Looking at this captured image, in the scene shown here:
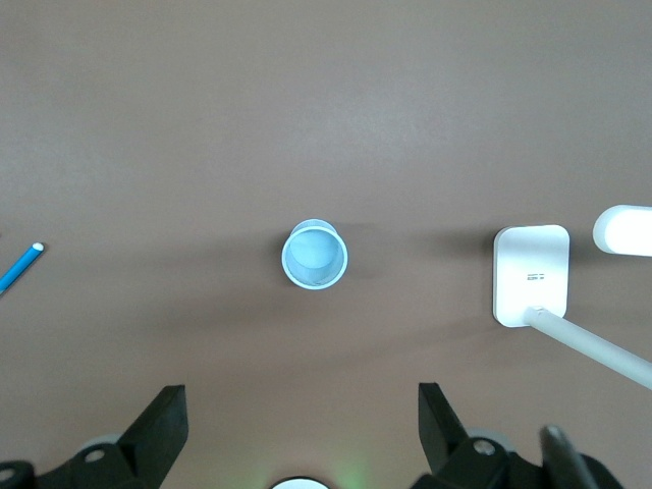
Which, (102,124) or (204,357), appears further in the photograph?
(204,357)

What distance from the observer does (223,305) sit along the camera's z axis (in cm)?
64.7

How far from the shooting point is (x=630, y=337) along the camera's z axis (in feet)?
2.233

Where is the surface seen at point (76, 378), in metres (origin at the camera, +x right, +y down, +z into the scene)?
(-0.425, 0.224, 0.661)

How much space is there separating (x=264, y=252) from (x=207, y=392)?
26.6 centimetres

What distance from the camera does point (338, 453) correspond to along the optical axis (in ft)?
2.294

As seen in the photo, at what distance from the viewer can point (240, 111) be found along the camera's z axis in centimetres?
59.9

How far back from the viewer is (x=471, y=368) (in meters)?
0.680

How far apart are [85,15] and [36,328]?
495mm

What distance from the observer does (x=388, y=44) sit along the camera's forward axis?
1.933ft

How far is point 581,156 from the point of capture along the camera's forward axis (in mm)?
626

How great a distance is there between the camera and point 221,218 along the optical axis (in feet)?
2.049

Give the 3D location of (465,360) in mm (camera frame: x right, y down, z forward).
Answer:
(236, 197, 677)

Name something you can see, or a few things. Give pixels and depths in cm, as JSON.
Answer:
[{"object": "blue cup", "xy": [314, 254], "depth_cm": 62.9}]

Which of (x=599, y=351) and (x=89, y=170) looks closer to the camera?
(x=599, y=351)

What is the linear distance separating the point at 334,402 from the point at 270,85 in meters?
0.532

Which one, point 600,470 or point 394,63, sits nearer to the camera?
point 600,470

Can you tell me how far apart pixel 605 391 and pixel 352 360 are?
458 mm
